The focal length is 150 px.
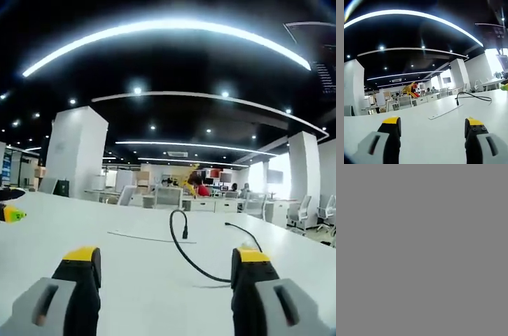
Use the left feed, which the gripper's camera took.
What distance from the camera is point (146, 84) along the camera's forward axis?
2644 mm

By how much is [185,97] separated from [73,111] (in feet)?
8.30

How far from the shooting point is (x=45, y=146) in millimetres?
2627

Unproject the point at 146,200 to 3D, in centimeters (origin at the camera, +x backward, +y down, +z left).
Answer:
(-257.8, 58.0, 38.1)

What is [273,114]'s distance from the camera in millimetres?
2904

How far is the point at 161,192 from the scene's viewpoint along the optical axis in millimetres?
2376

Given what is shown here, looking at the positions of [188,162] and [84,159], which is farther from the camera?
[188,162]

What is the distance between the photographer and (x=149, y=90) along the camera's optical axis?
111.63 inches

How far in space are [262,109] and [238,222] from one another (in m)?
3.38

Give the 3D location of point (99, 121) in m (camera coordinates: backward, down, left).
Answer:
(-3.233, -1.146, 1.656)

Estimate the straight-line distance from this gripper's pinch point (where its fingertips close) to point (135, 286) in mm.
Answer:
153

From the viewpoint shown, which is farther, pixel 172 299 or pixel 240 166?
pixel 240 166

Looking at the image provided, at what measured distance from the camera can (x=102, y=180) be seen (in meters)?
2.63

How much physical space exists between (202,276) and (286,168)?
250.89 inches

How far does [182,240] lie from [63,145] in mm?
3213

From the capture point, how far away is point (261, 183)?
17.896 feet

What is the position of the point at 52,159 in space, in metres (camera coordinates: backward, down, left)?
(-2.559, -0.244, 2.573)

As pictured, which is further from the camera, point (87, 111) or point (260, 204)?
point (87, 111)

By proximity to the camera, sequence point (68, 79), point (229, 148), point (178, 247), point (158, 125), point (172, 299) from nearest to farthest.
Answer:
point (172, 299) < point (178, 247) < point (68, 79) < point (158, 125) < point (229, 148)

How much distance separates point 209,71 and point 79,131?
2738 mm

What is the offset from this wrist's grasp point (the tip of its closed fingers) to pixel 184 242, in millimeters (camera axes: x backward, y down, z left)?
(-287, 164, -43)

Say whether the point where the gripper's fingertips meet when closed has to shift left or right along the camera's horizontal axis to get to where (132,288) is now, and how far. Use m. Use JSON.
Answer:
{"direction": "left", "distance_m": 0.065}

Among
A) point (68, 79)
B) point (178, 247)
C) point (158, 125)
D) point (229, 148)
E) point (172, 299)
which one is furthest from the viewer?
point (229, 148)

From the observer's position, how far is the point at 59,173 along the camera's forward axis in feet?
8.22

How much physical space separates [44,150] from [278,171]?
6.05 m

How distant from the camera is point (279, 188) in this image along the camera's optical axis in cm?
470.8

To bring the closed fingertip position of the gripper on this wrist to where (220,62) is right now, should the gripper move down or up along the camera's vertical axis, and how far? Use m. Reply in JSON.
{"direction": "up", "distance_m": 1.804}
